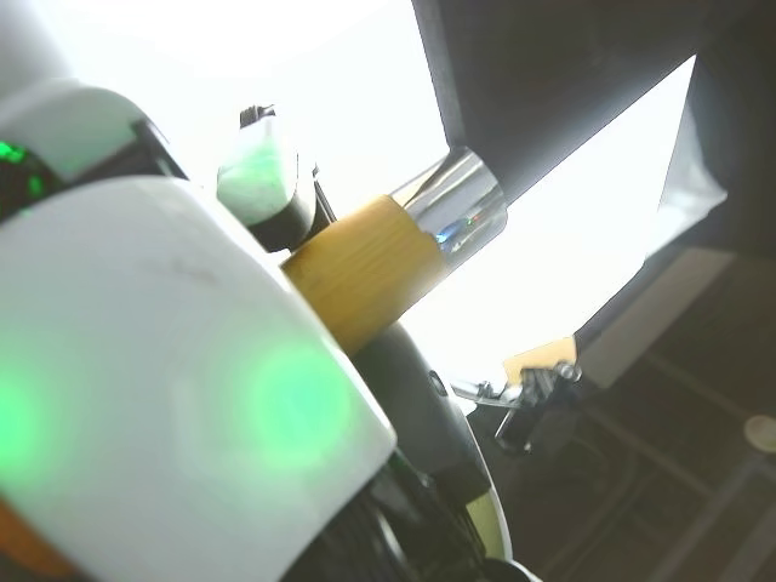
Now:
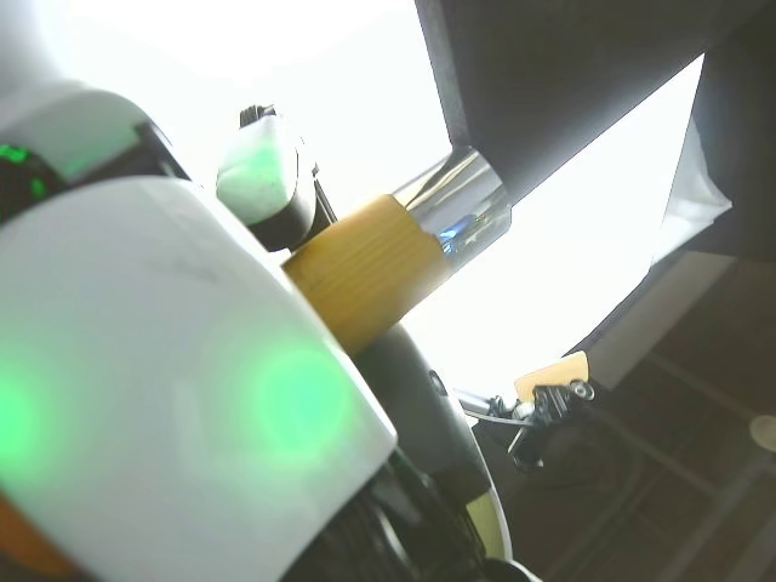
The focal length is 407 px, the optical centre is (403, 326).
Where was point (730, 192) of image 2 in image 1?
[726, 182]
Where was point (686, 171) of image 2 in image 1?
[682, 160]
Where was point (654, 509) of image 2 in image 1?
[647, 509]
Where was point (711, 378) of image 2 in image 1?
[706, 378]
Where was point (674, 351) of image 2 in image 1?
[670, 350]
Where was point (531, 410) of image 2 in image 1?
[518, 393]
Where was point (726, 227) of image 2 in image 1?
[721, 220]
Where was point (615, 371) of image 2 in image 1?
[609, 370]
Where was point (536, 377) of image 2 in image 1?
[523, 359]
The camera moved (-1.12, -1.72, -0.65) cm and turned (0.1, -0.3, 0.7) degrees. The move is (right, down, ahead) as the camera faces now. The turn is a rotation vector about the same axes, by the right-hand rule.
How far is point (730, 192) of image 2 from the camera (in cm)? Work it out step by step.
Match in image 1: (726, 182)
Lens distortion: too large to triangulate
Depth by eye ≈ 61.1 cm
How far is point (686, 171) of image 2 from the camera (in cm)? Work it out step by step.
Match in image 1: (682, 160)
Lens distortion: too large to triangulate
Depth by eye ≈ 55.9 cm
